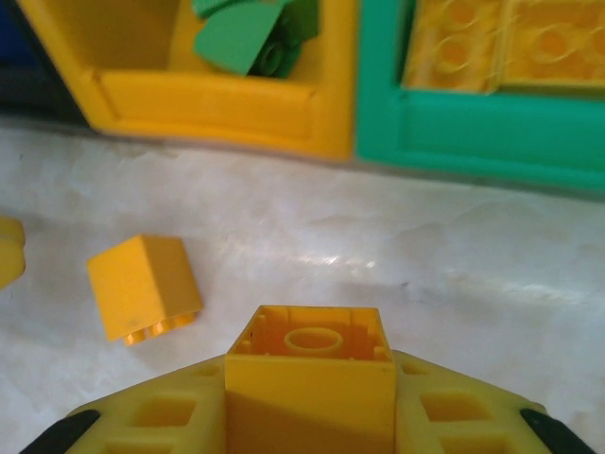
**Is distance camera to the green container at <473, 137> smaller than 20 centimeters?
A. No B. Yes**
B

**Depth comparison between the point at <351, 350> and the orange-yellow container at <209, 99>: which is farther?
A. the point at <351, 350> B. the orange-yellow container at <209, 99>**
B

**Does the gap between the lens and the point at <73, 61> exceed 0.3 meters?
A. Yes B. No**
B

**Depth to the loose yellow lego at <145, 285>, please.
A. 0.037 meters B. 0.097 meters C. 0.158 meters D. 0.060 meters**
C

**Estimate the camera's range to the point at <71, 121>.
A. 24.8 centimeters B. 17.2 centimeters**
B

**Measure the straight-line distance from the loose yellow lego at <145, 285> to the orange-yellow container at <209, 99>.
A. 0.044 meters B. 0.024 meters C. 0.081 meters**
C

